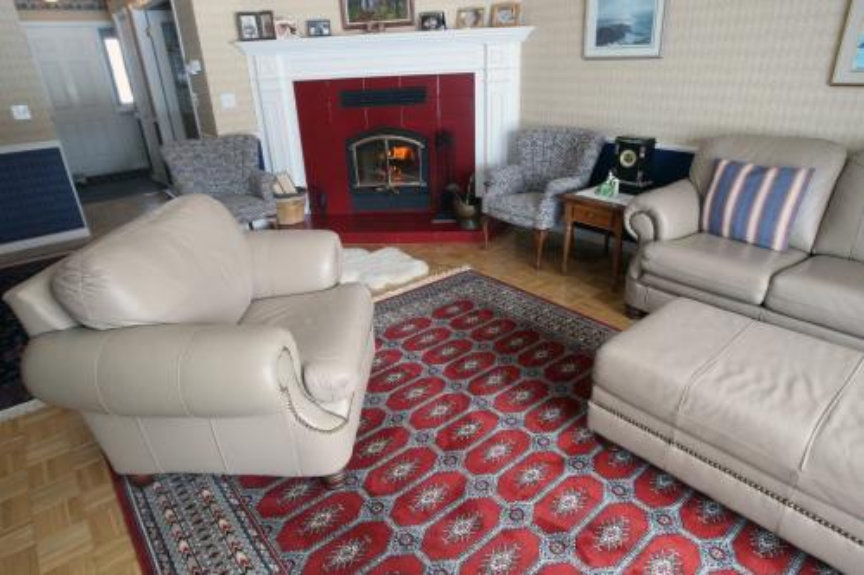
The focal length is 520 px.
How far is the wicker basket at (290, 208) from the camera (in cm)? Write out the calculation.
Endpoints: (291, 195), (291, 226)
Physical size ≈ 24.1 cm
Size in the image = 226 - 195 = 31 px
Distance from the camera = focal length · physical size / size in the image = 520 · 24.1 / 31 = 404.3 cm
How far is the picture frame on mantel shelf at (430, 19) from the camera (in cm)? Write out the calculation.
Endpoints: (417, 21), (446, 21)
Physical size ≈ 22.1 cm
Size in the image = 446 - 417 = 29 px
Distance from the camera = focal length · physical size / size in the image = 520 · 22.1 / 29 = 396.3 cm
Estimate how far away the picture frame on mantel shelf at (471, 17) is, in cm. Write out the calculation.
Endpoints: (455, 17), (484, 17)
Physical size ≈ 22.0 cm
Size in the image = 484 - 455 = 29 px
Distance from the camera = focal length · physical size / size in the image = 520 · 22.0 / 29 = 394.5 cm
